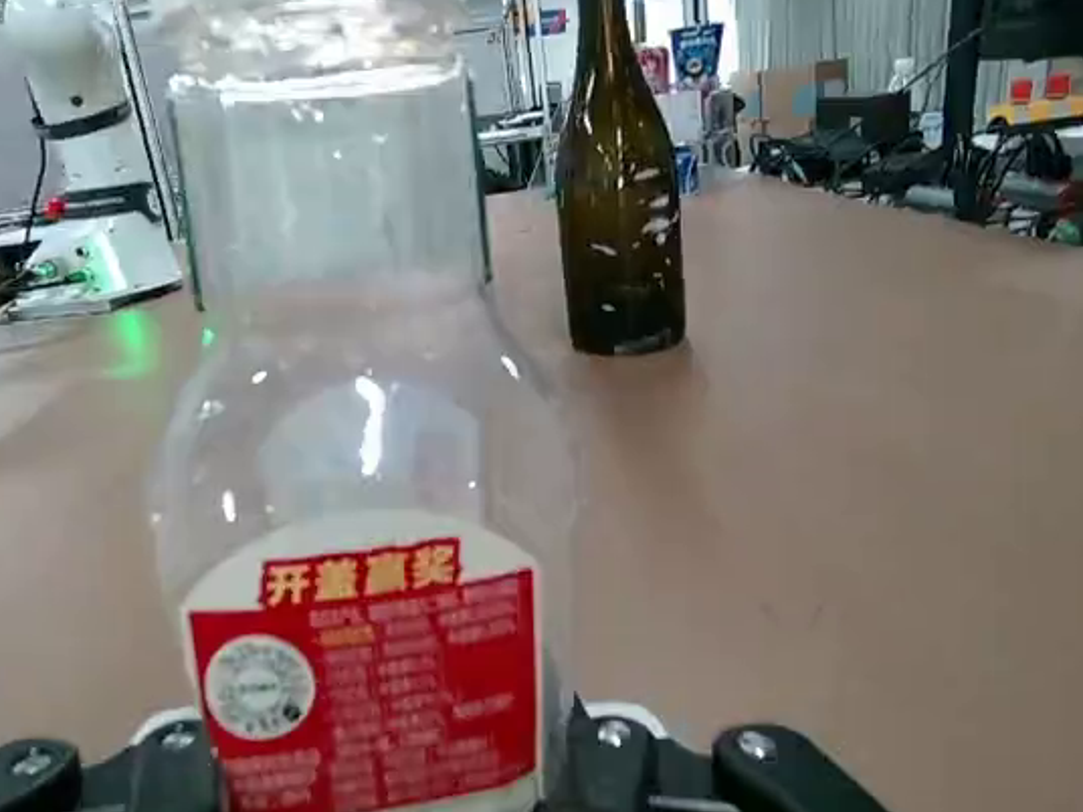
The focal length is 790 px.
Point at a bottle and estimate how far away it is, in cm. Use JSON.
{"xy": [617, 162], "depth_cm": 52.2}
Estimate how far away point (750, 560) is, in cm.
30.0
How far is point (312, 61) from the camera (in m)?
0.098
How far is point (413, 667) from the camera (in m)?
0.094
